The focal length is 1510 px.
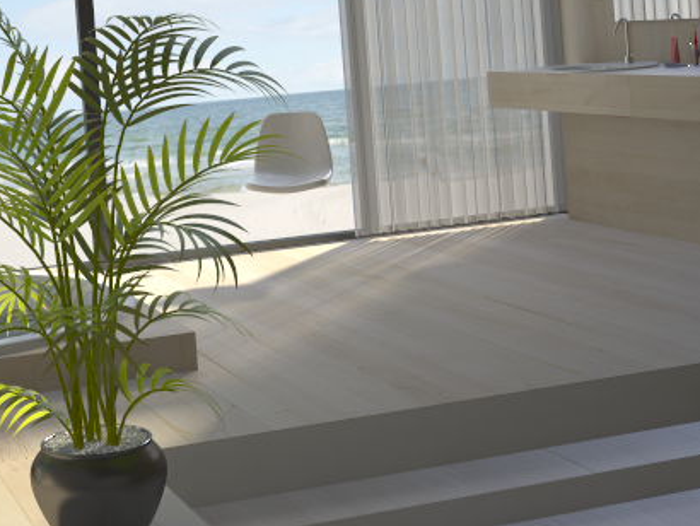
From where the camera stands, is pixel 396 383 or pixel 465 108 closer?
pixel 396 383

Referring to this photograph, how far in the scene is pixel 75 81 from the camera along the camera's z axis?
17.1 metres

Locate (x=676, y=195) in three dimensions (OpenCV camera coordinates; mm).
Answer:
(1439, -313, 6959)

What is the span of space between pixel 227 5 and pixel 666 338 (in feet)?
42.3

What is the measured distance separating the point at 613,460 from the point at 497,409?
0.34m

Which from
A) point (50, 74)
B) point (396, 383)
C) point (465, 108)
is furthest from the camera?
point (465, 108)

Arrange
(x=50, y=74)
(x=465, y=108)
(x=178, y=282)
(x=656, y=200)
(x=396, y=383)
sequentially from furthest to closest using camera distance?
(x=465, y=108)
(x=656, y=200)
(x=178, y=282)
(x=396, y=383)
(x=50, y=74)

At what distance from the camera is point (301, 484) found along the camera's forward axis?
4.30m

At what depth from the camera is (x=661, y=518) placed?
4.26m

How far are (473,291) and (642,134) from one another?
4.97 ft

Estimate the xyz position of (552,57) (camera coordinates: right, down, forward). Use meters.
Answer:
(1.02, -1.05, 7.78)

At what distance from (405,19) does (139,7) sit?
10.3 m

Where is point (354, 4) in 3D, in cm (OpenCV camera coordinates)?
(3, -125, 733)

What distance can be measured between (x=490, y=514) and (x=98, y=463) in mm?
1351

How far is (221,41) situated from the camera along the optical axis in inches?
685

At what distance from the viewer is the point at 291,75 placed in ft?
57.8

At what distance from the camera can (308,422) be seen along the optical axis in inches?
170

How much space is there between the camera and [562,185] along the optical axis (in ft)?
25.9

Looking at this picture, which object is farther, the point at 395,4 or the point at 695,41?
the point at 395,4

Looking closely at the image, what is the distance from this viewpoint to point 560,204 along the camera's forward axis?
7.91m

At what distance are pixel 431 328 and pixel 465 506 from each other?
1.31 metres

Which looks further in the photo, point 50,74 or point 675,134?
point 675,134

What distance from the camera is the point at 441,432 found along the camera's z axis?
445 cm
